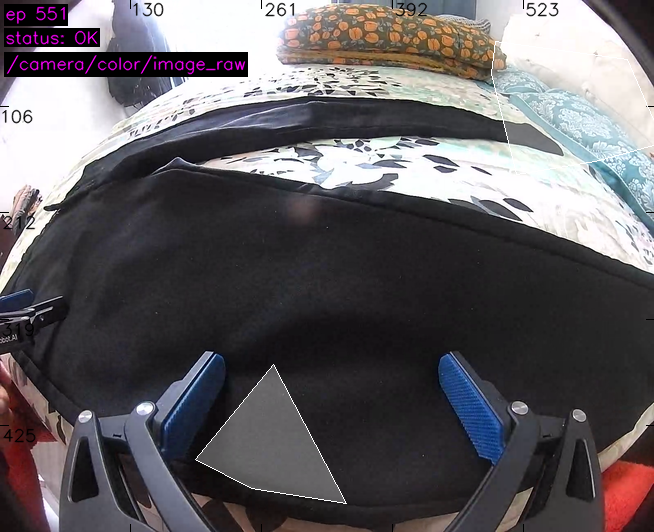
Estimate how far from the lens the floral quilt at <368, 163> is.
8.0 inches
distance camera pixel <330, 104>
11.7 inches
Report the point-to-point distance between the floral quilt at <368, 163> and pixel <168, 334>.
7.8 inches
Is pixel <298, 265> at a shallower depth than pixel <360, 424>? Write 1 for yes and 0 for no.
0
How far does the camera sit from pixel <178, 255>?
5.1 inches
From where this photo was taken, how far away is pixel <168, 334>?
4.1 inches
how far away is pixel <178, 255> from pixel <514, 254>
8.1 inches
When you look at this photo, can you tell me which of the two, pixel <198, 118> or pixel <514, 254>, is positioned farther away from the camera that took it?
pixel <198, 118>
